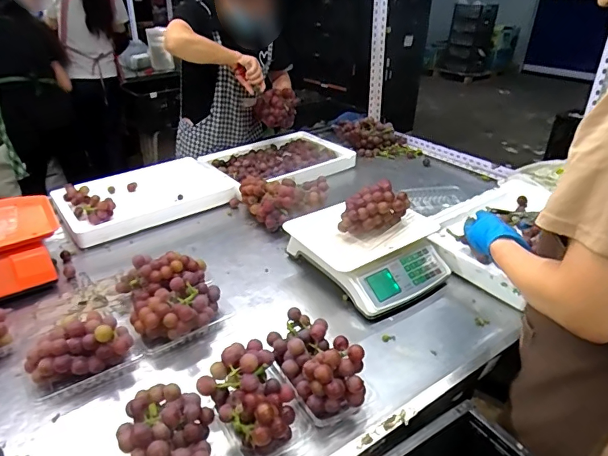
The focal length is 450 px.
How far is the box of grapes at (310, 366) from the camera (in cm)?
69.4
